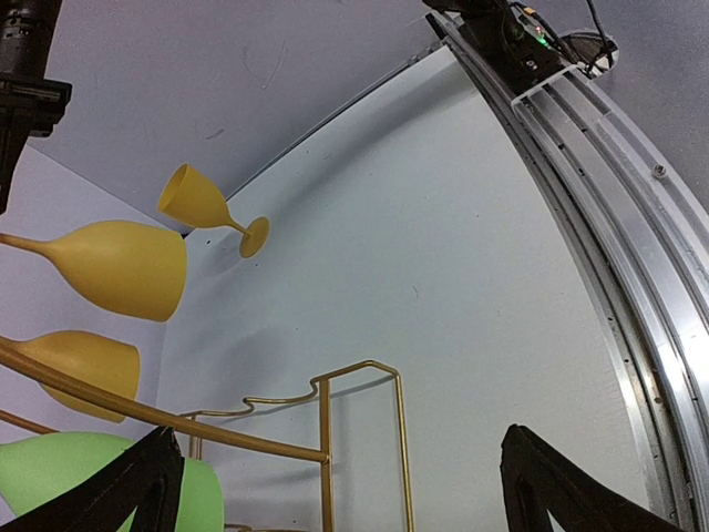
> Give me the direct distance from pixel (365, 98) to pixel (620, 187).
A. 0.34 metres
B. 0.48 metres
B. 0.48 metres
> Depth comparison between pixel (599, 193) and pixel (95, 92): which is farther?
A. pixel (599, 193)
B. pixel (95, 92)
B. pixel (95, 92)
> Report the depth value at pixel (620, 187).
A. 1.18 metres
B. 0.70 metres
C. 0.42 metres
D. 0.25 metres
D. 0.25 metres
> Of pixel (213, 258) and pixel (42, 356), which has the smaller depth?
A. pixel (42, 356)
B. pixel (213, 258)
A. pixel (42, 356)
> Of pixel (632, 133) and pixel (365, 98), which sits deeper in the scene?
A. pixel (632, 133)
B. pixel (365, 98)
B. pixel (365, 98)
